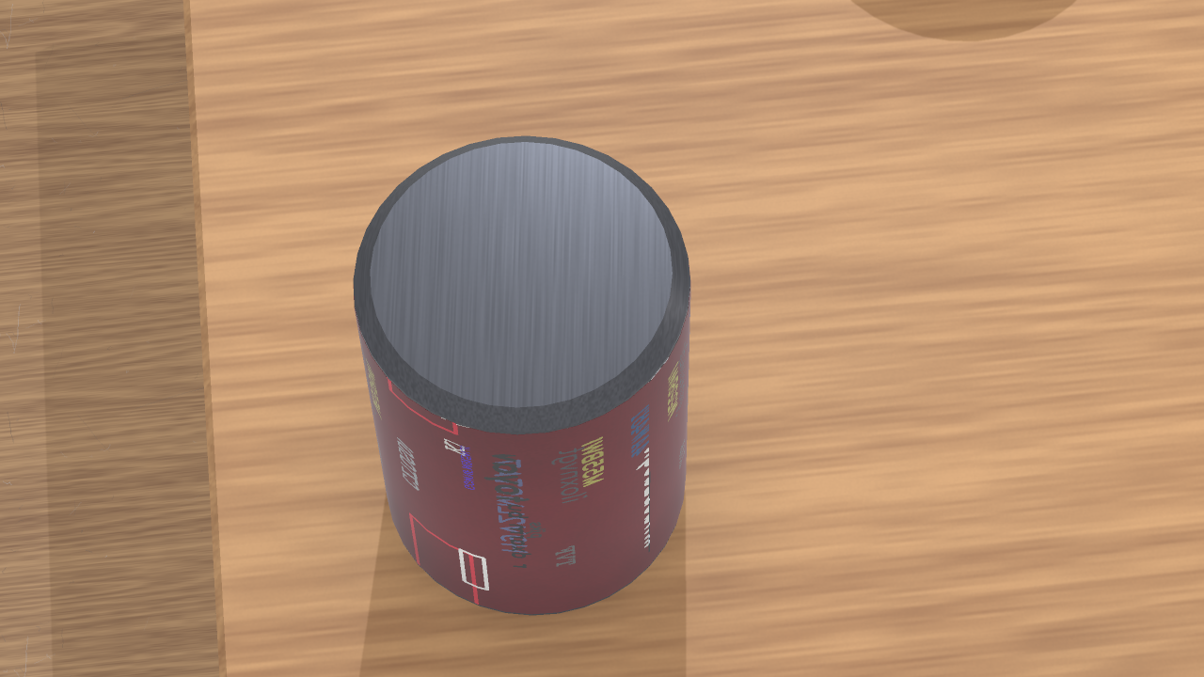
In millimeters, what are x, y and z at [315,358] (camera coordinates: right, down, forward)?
(-73, 5, 809)

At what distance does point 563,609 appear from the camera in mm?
770

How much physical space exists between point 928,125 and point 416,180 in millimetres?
185

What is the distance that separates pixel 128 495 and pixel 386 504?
862mm

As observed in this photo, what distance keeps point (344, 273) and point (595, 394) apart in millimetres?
156

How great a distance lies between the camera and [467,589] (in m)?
0.767

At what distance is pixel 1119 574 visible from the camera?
779 millimetres

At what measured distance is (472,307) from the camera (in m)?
0.691

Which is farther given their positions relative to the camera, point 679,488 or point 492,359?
point 679,488

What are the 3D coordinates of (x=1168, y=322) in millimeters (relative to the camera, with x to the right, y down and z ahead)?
(144, -4, 811)

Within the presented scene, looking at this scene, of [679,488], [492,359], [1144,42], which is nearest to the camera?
[492,359]

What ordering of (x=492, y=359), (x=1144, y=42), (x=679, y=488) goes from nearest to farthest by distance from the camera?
(x=492, y=359), (x=679, y=488), (x=1144, y=42)

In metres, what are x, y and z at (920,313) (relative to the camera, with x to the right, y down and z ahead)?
(0.081, -0.006, 0.813)

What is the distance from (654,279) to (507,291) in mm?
32

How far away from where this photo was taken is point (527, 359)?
2.247ft

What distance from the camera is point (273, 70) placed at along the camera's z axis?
84.9 centimetres

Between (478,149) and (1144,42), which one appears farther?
(1144,42)

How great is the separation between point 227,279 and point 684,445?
0.456 ft

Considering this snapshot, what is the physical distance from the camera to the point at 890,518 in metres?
0.787

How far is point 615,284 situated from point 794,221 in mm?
142

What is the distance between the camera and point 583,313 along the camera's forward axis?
69.0 centimetres

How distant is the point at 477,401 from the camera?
2.233ft
